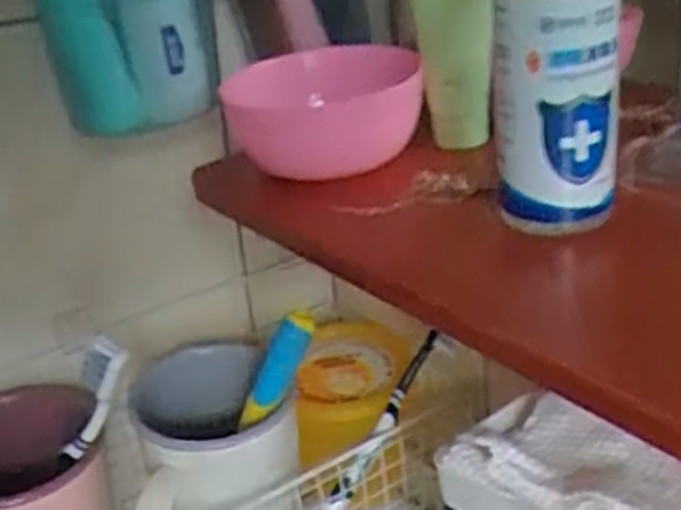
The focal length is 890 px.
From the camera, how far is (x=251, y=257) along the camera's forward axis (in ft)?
1.57

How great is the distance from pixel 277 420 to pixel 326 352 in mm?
98

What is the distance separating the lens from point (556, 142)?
276 millimetres

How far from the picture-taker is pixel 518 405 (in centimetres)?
38.8

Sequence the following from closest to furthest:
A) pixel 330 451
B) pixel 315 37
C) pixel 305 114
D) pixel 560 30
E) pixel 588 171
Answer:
pixel 560 30 < pixel 588 171 < pixel 305 114 < pixel 315 37 < pixel 330 451

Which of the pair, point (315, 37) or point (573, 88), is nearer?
point (573, 88)

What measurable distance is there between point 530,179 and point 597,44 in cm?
4.8

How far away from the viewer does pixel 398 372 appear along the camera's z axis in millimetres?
462

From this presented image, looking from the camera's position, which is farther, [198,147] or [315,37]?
[198,147]

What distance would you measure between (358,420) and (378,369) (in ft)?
0.10

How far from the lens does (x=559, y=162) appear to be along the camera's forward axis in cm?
28.1

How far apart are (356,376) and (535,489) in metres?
0.15

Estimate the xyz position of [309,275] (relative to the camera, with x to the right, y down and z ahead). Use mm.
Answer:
(-18, 12, 516)

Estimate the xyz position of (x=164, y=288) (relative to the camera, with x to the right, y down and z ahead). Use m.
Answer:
(-0.094, 0.018, 0.477)

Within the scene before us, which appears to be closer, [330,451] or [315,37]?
[315,37]

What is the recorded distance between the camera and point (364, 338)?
0.50 m

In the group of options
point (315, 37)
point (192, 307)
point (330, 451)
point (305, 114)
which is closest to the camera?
point (305, 114)

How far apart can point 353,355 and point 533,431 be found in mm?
139

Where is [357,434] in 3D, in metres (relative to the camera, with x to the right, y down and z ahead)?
(0.008, 0.089, 0.444)

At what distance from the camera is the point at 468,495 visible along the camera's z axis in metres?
0.35

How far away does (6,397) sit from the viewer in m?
0.45

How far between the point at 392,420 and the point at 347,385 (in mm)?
35

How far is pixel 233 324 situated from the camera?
0.53m
